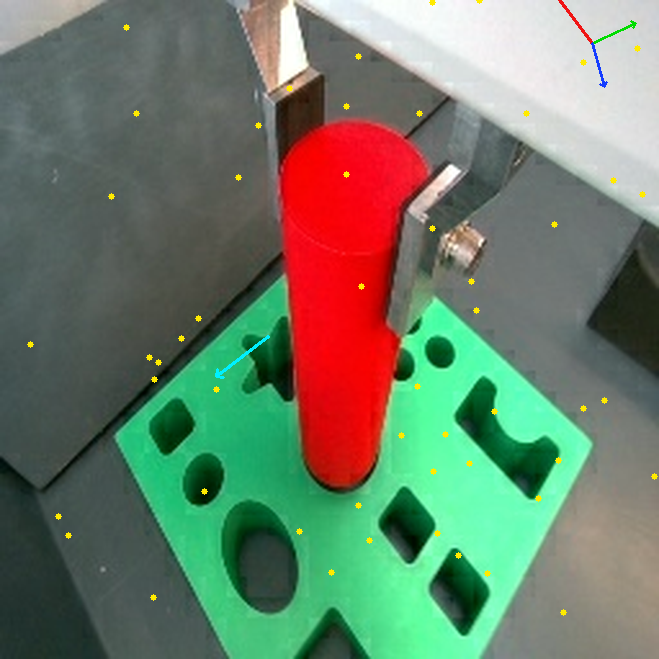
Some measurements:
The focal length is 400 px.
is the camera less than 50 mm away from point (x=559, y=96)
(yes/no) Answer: No.
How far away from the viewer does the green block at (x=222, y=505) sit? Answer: Approx. 256 mm.
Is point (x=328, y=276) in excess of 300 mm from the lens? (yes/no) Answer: No.
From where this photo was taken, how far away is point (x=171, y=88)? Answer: Approx. 345 mm.
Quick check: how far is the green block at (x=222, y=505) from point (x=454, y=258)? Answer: Approx. 198 mm.
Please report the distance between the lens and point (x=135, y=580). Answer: Approx. 284 mm.
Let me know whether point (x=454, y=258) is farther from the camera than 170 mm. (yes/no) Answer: No.
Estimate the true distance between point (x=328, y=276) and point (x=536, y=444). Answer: Approx. 216 mm.
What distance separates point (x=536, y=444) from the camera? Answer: Approx. 275 mm.
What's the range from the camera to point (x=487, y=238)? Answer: Approx. 422 mm.
